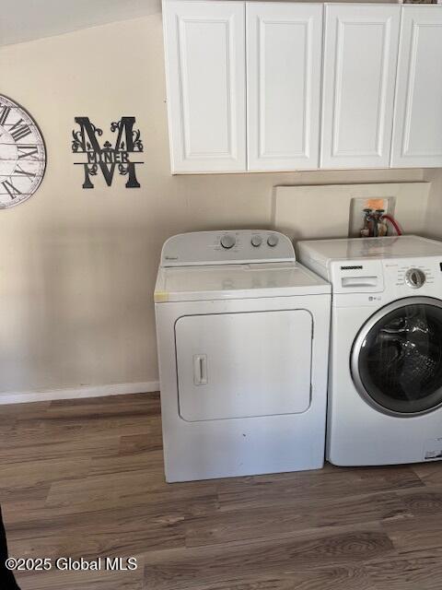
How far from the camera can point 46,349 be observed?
2568mm

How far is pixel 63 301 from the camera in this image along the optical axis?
2.52 m

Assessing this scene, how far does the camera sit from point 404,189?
8.34 ft

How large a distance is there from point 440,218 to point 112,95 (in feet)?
6.18

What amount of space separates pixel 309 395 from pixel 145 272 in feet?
3.88

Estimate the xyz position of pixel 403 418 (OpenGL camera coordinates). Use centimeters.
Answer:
(82, -55, -198)

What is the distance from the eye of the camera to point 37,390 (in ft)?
8.59

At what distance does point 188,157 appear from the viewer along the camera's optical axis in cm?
212

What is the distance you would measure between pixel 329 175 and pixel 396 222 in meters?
0.49

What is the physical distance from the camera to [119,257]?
8.21 ft

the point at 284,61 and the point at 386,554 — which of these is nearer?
the point at 386,554

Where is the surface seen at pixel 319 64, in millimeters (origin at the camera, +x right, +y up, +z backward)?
(463, 1084, -2072)

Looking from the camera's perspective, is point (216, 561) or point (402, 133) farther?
point (402, 133)

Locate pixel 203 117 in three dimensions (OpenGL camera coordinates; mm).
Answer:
(-80, 837, -2074)

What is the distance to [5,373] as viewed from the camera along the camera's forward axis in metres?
2.57

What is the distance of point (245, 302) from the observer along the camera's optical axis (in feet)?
5.89

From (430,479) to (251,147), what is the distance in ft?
5.69

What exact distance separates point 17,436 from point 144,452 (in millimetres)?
695

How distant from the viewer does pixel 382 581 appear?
4.81ft

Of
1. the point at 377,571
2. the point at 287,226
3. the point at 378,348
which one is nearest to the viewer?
the point at 377,571

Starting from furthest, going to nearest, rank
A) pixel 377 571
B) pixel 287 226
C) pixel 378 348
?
pixel 287 226 → pixel 378 348 → pixel 377 571

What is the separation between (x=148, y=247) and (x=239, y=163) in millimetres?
721

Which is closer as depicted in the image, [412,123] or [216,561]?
[216,561]
